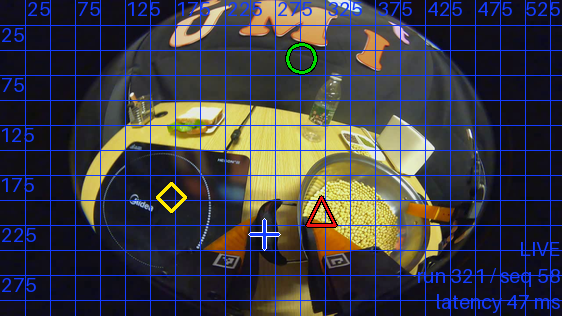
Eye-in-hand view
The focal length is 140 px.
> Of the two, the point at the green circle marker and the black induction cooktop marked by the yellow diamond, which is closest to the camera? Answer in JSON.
{"value": "black induction cooktop marked by the yellow diamond"}
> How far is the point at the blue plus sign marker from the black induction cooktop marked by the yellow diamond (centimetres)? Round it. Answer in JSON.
{"value_cm": 13}
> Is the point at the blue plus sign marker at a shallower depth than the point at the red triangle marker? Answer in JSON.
{"value": true}
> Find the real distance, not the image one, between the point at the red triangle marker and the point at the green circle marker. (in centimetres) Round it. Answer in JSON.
{"value_cm": 61}
